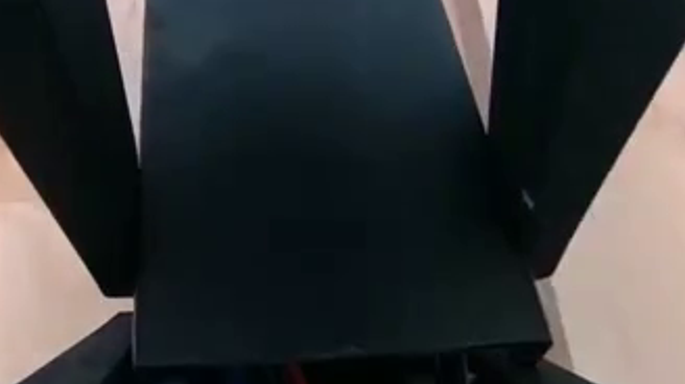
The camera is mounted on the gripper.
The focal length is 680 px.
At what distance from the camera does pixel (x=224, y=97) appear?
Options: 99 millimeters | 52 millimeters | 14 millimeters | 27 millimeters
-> 99 millimeters
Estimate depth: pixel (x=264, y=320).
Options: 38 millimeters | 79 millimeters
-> 79 millimeters
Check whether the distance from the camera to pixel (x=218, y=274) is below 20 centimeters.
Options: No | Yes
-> Yes
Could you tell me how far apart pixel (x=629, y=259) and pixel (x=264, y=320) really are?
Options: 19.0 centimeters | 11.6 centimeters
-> 11.6 centimeters
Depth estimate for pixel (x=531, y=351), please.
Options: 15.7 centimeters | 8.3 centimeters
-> 8.3 centimeters
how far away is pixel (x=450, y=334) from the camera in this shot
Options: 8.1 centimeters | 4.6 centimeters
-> 8.1 centimeters
